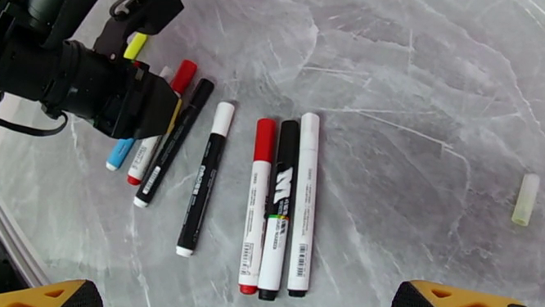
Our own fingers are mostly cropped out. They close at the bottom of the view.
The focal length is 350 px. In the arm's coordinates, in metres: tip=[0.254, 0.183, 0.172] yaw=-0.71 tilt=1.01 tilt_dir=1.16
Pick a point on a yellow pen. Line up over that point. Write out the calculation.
Yellow pen: pixel (137, 45)
Where the gripper would land: (345, 295)
Offset right in the picture ≈ -0.231 m
Offset up in the picture ≈ 0.308 m
Picture right, in the arm's axes = (cos(yaw), sin(yaw)) = (cos(-0.71), sin(-0.71)) = (0.758, -0.652)
Picture up, in the arm's axes = (-sin(yaw), cos(yaw)) = (0.652, 0.758)
Move = offset right × picture right + offset up × picture up = -0.231 × (0.758, -0.652) + 0.308 × (0.652, 0.758) = (0.026, 0.384) m
Goal = tip + move = (0.254, 0.183) + (0.026, 0.384) = (0.280, 0.567) m
Distance to move = √(0.026² + 0.384²) = 0.385 m
Lined up before the move (within 0.02 m)? 0.385 ≥ 0.02, so no
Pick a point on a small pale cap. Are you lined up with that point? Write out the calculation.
Small pale cap: pixel (525, 200)
Where the gripper would land: (345, 295)
Offset right in the picture ≈ 0.150 m
Offset up in the picture ≈ 0.043 m
Picture right, in the arm's axes = (cos(yaw), sin(yaw)) = (cos(-0.71), sin(-0.71)) = (0.758, -0.652)
Picture up, in the arm's axes = (-sin(yaw), cos(yaw)) = (0.652, 0.758)
Move = offset right × picture right + offset up × picture up = 0.150 × (0.758, -0.652) + 0.043 × (0.652, 0.758) = (0.142, -0.065) m
Goal = tip + move = (0.254, 0.183) + (0.142, -0.065) = (0.396, 0.118) m
Distance to move = √(0.142² + (-0.065)²) = 0.156 m
Lined up (within 0.02 m)? 0.156 ≥ 0.02, so no
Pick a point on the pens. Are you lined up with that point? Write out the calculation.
Pens: pixel (276, 208)
Where the gripper would land: (345, 295)
Offset right in the picture ≈ -0.046 m
Offset up in the picture ≈ 0.071 m
Picture right, in the arm's axes = (cos(yaw), sin(yaw)) = (cos(-0.71), sin(-0.71)) = (0.758, -0.652)
Picture up, in the arm's axes = (-sin(yaw), cos(yaw)) = (0.652, 0.758)
Move = offset right × picture right + offset up × picture up = -0.046 × (0.758, -0.652) + 0.071 × (0.652, 0.758) = (0.011, 0.084) m
Goal = tip + move = (0.254, 0.183) + (0.011, 0.084) = (0.265, 0.267) m
Distance to move = √(0.011² + 0.084²) = 0.085 m
Lined up (within 0.02 m)? 0.085 ≥ 0.02, so no
